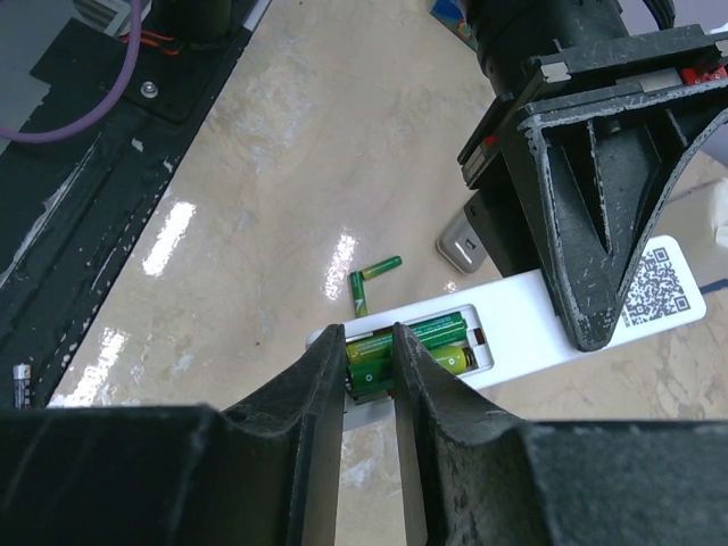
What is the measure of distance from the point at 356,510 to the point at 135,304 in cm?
24.4

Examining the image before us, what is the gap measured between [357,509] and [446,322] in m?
0.280

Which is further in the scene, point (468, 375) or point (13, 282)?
point (13, 282)

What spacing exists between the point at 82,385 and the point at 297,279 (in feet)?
0.592

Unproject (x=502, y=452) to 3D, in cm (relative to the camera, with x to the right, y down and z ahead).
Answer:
(1.0, 1.4, 3.6)

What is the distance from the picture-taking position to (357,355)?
147 millimetres

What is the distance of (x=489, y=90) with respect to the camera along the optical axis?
1.761ft

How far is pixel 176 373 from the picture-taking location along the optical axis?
1.136 ft

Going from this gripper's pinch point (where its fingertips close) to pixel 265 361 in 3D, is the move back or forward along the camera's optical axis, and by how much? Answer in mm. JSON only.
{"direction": "forward", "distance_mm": 222}

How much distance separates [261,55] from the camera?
0.437 meters

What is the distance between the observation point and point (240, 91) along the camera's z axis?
16.57 inches

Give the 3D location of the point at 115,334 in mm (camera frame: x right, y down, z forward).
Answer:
(-196, 42, 337)

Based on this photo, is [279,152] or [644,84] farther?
[279,152]

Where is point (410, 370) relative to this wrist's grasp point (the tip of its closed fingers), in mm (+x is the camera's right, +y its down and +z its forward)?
(10, 3, -48)

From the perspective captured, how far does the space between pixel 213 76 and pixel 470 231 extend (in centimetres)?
28.4

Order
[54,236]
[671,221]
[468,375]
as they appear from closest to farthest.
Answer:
[468,375] < [54,236] < [671,221]

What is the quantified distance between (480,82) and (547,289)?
0.447 m

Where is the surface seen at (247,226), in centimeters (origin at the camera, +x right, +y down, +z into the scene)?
(-11.0, -4.6, 39.3)

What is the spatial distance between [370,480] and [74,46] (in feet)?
1.449

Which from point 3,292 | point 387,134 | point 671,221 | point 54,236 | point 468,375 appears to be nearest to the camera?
point 468,375

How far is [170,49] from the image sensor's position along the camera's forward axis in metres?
0.393

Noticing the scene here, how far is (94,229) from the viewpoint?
34.6 cm

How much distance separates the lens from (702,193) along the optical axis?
1.585ft

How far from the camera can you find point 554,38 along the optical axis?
17.4 cm

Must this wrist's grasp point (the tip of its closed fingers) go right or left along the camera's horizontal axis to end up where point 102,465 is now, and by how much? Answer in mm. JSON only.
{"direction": "left", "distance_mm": 18}

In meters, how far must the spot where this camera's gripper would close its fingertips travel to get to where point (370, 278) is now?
0.270

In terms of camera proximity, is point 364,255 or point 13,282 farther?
point 364,255
